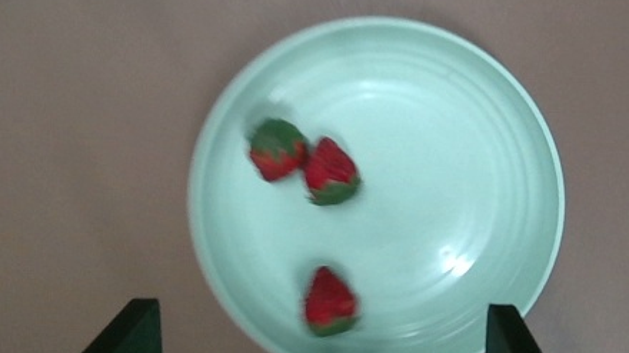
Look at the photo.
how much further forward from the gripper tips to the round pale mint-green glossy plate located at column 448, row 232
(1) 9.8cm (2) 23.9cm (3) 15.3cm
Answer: (3) 15.3cm
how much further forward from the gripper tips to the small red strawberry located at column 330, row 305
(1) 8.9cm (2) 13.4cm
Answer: (2) 13.4cm
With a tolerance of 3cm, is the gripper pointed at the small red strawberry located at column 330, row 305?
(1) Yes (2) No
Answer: (2) No
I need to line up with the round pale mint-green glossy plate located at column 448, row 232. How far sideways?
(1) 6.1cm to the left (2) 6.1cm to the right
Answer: (2) 6.1cm to the right
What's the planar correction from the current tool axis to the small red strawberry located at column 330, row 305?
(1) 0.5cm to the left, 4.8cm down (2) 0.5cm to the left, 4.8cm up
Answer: (1) 0.5cm to the left, 4.8cm down
